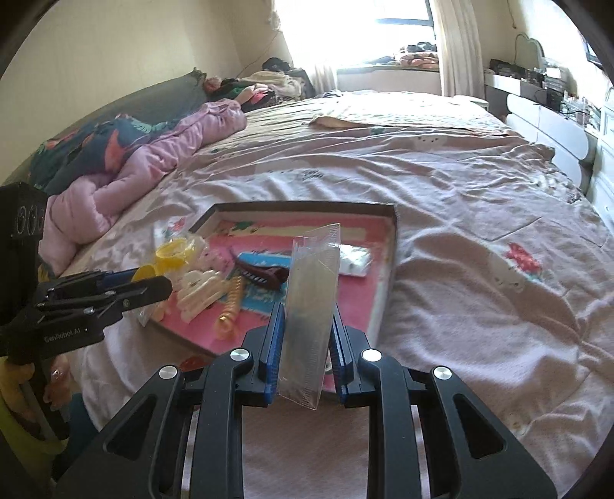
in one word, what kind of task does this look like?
sorting
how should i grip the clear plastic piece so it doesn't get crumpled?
pinch it lightly near one edge, since it looks thin and flexible.
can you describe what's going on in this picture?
a black gripper is holding a clear plastic piece over a shallow open box of small items on a bed. another black gripper, held by someone's hand, is reaching in from the left. behind them are rumpled bedding, a pile of clothes, a bright window and some white drawers.
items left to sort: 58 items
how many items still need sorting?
58 items
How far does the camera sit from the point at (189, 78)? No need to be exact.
Approx. 158 cm.
